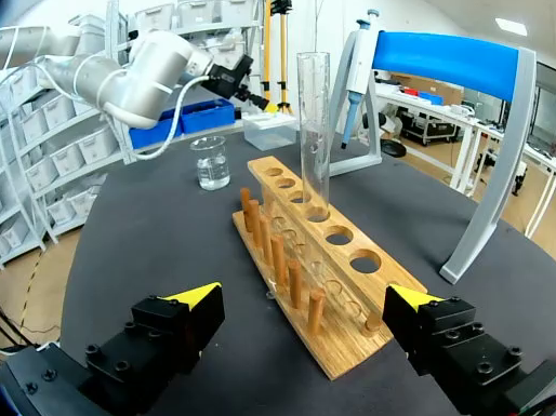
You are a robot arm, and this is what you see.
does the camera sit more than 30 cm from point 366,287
no
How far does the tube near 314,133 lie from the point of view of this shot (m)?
0.142
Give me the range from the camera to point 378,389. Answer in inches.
5.0
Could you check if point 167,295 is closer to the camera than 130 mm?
no
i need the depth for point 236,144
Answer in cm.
60.2
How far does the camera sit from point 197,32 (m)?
1.308
